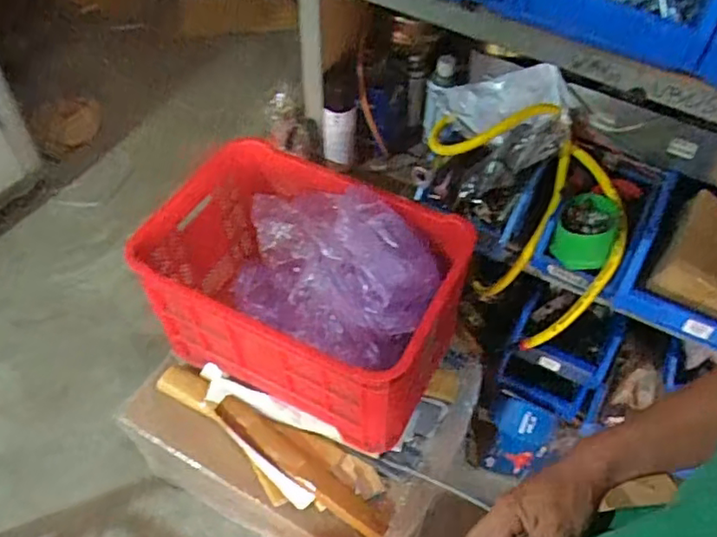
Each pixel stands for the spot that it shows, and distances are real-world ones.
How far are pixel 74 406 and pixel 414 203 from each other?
3.317 ft

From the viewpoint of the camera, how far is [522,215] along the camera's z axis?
111.4 cm

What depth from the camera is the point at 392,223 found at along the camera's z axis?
3.529 ft

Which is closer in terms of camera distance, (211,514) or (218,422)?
(218,422)

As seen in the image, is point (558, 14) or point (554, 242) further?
point (554, 242)

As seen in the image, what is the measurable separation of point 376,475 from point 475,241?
1.578 feet

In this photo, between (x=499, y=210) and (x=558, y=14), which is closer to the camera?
(x=558, y=14)

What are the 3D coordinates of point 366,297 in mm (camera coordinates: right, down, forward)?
(15, 51, 1051)

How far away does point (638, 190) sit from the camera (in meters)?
1.03

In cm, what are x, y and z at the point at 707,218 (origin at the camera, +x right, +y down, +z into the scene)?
(59.7, -8.6, 99.0)

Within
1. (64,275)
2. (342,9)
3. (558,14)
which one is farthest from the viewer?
(64,275)

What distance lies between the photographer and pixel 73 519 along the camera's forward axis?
4.452ft

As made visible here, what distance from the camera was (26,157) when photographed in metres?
1.79

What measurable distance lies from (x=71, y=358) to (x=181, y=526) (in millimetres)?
538

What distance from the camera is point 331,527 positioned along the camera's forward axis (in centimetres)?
109.6

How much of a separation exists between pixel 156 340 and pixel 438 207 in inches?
35.85

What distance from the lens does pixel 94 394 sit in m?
1.55

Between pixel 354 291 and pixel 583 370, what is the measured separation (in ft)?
1.68

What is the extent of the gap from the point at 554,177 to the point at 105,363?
1.21m

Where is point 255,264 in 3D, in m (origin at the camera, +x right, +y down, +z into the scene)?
(-0.190, -0.007, 1.135)

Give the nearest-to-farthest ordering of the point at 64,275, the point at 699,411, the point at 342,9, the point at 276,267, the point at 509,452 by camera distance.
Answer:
the point at 699,411, the point at 342,9, the point at 276,267, the point at 509,452, the point at 64,275

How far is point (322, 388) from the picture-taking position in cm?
103.2

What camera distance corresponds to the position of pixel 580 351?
4.303ft
